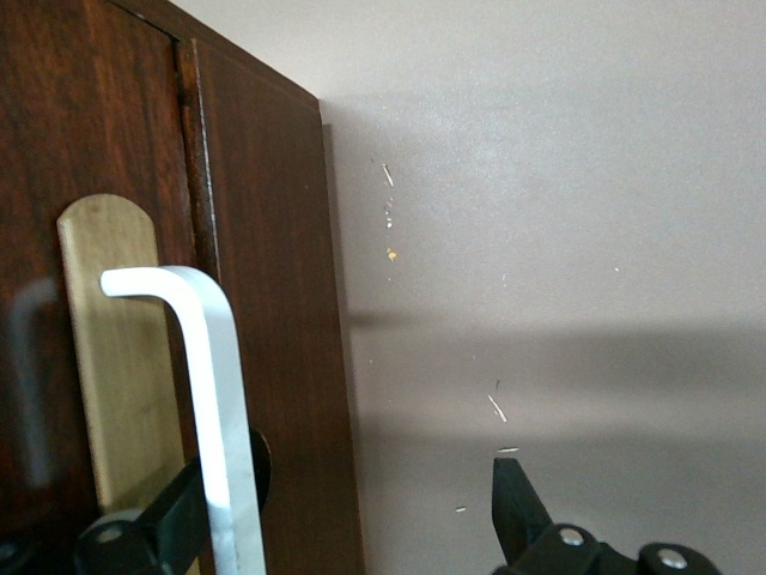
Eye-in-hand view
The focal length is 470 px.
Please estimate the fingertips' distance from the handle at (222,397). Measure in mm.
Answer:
65 mm
